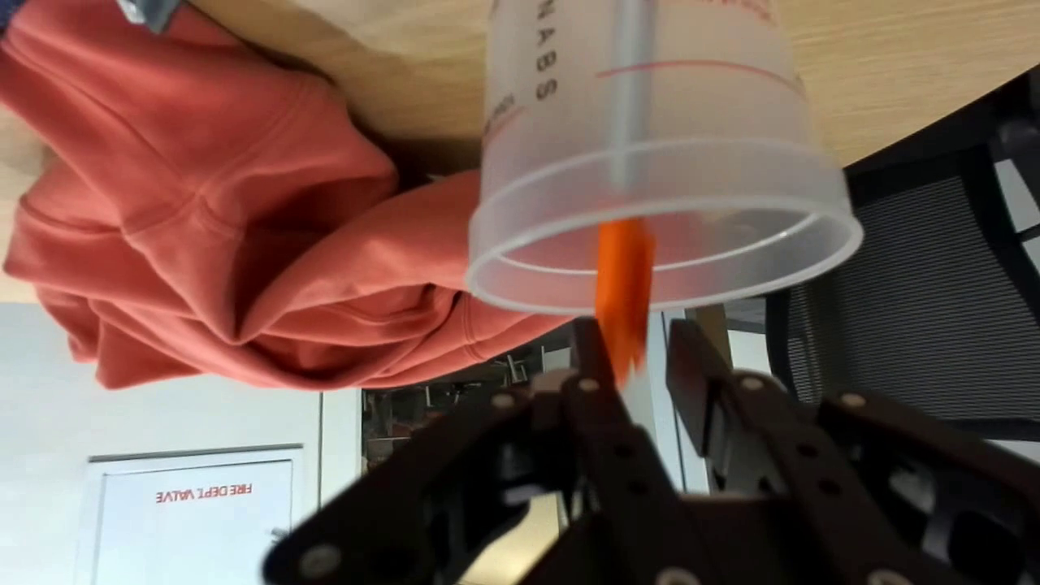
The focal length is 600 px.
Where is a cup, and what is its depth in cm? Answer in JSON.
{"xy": [714, 114], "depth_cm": 13.1}
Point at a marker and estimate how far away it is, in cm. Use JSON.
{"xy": [624, 284], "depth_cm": 16.5}
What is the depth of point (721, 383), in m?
0.13
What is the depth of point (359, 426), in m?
2.83
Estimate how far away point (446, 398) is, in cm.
615.9
